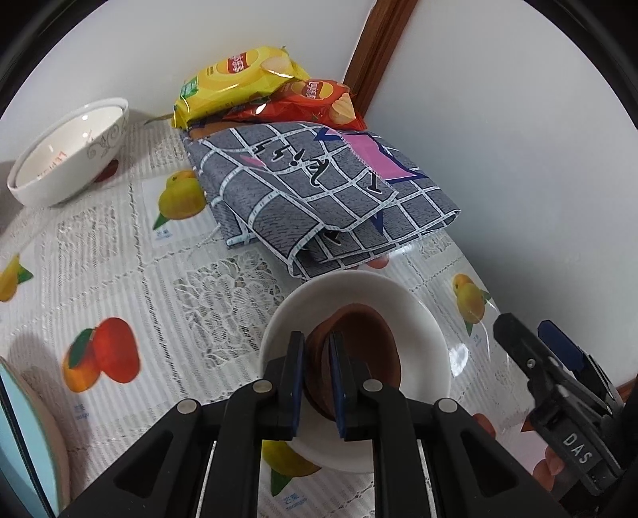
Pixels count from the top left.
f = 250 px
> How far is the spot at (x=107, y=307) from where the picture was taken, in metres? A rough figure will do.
0.14 metres
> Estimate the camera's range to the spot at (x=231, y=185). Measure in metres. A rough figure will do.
0.17 metres
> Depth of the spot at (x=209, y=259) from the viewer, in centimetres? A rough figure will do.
19 centimetres
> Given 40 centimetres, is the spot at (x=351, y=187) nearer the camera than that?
yes
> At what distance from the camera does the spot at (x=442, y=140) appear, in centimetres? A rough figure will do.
36 centimetres
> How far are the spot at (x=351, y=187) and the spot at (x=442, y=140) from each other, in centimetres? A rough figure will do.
28 centimetres
